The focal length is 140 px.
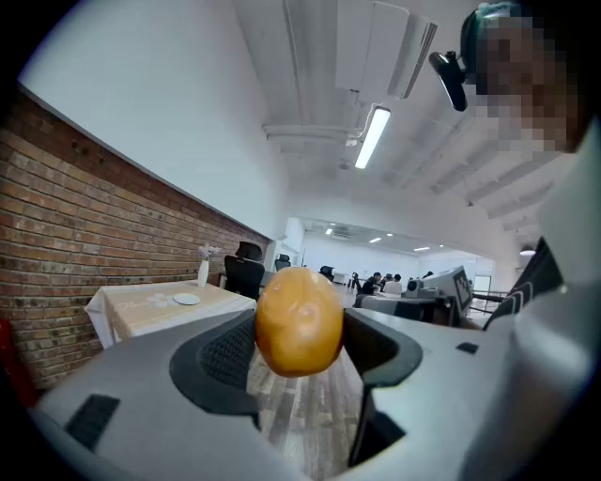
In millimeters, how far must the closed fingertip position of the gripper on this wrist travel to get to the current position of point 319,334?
37

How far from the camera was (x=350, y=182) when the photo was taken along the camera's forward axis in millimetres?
3444

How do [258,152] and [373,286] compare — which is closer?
[258,152]

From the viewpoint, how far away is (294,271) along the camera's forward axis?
0.099m

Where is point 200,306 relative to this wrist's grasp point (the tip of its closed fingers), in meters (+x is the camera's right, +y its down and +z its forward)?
(-0.570, 0.322, 0.547)

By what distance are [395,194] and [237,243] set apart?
12.862 feet

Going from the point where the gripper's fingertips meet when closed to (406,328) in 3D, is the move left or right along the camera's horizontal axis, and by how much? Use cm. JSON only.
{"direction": "right", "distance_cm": 4.2}

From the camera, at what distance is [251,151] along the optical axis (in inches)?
62.96

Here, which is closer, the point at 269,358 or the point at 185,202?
the point at 269,358

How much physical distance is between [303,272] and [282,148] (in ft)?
10.059

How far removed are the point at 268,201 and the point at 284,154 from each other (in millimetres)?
1127

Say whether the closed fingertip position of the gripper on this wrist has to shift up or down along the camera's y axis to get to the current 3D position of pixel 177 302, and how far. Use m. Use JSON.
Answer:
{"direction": "down", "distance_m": 0.291}

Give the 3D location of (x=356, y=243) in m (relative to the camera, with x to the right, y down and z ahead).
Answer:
(2.269, 0.150, 5.544)

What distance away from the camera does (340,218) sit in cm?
337.1

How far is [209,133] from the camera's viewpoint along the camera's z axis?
905mm

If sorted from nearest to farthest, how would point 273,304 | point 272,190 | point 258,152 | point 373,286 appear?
1. point 273,304
2. point 258,152
3. point 272,190
4. point 373,286

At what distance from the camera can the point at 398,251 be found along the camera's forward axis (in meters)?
5.334

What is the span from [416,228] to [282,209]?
11.655 ft

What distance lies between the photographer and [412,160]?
7.320 ft

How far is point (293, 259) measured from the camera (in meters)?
5.683

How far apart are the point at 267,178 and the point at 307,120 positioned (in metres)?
1.172

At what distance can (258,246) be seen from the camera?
1.559 meters

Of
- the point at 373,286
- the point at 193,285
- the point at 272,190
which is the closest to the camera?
the point at 193,285

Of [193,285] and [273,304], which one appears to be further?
[193,285]

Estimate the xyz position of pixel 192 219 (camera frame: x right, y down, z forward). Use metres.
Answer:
(-0.998, -0.191, 1.113)

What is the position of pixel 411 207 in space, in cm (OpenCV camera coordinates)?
(299.3, -89.0, 320.1)

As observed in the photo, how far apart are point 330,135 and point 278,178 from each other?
142.9cm
